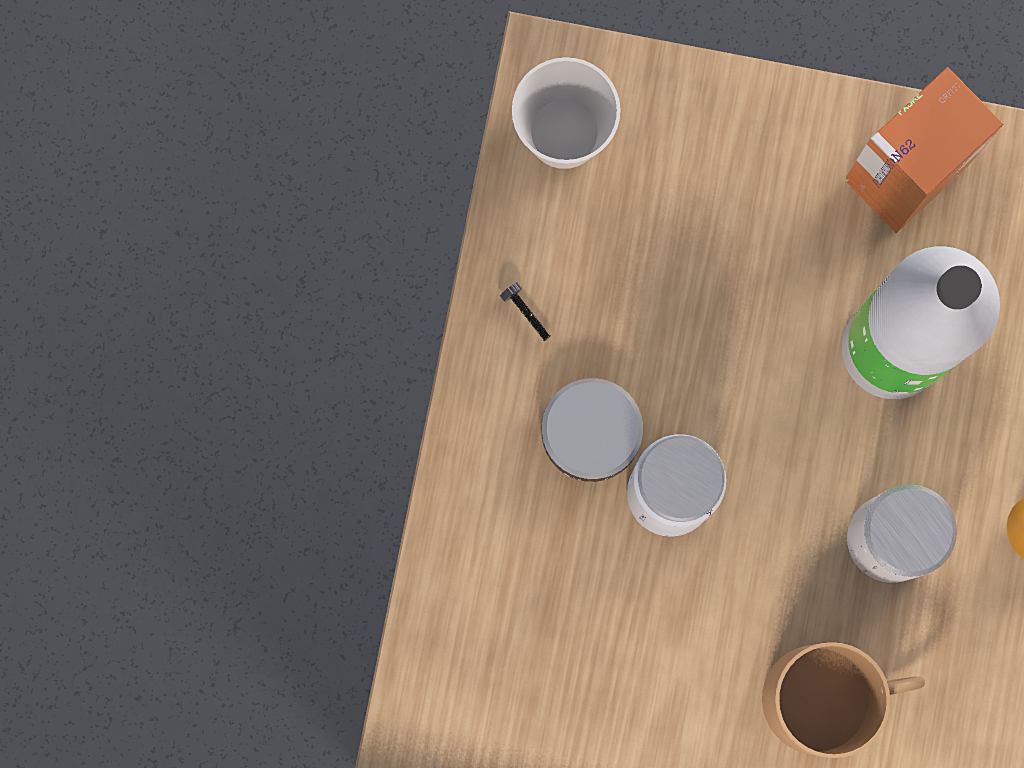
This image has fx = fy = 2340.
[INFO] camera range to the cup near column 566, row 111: 203 centimeters
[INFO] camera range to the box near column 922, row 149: 187 centimeters
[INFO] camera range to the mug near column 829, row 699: 196 centimeters
